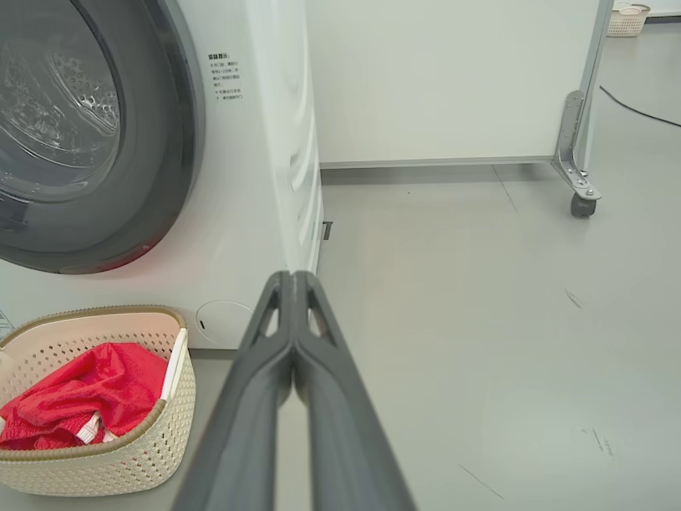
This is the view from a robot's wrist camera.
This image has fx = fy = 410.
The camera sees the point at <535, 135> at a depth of 95.7 cm.
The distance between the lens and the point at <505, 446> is 49.2 cm.
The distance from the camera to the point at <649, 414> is 52.0 cm.
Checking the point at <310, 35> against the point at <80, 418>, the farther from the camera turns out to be the point at <310, 35>.
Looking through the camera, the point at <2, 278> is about 51.4 cm away.
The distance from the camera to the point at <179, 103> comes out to 34.6 cm.
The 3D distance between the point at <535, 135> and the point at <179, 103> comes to 83.8 cm.
